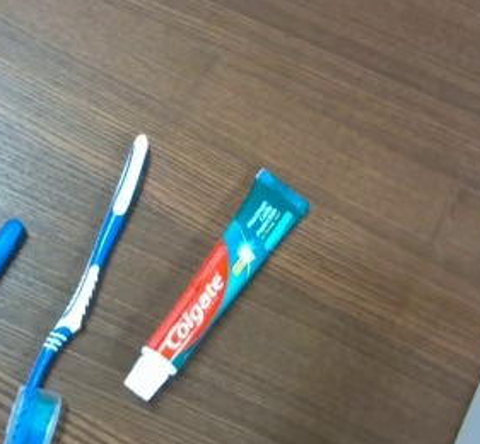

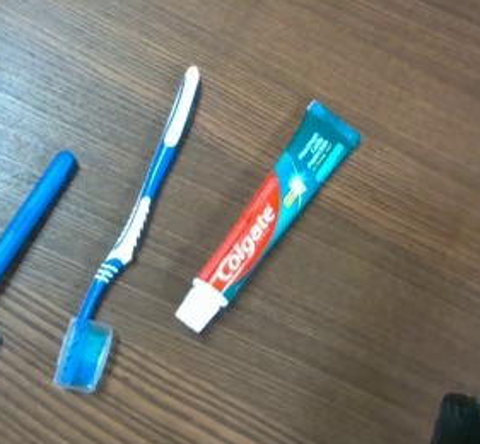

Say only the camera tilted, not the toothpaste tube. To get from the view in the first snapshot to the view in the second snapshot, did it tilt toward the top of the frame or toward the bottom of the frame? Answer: toward the bottom of the frame
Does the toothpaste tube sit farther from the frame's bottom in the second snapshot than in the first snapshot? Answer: yes
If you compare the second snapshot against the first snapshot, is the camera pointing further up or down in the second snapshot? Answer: down
